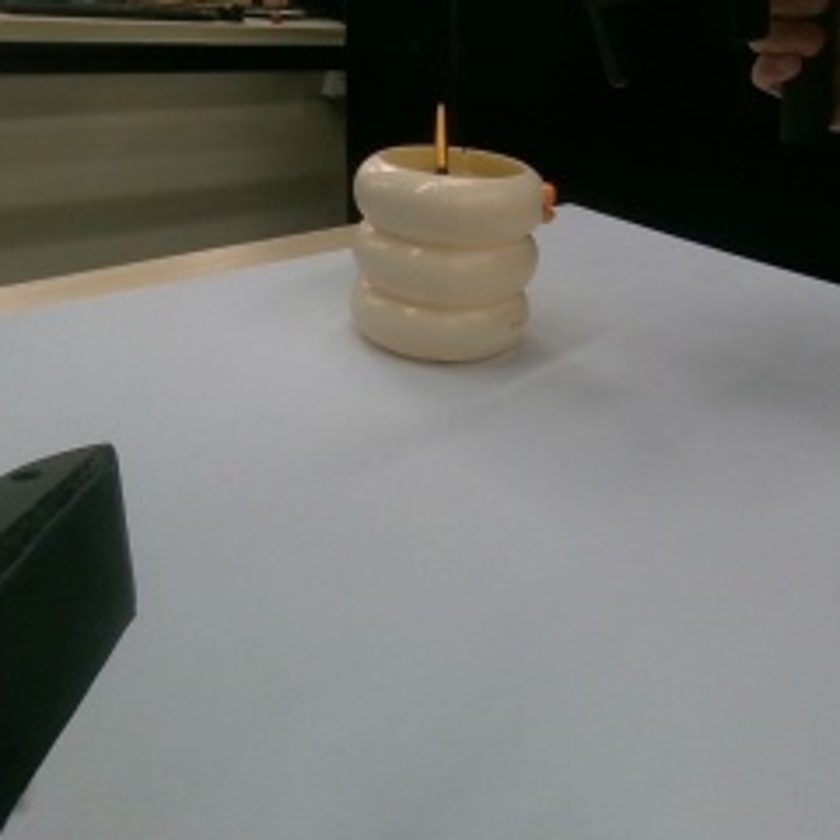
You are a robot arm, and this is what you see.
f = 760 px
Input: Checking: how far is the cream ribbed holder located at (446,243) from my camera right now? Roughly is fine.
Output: About 38 cm.
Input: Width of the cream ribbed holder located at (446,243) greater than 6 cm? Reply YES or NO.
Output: YES.
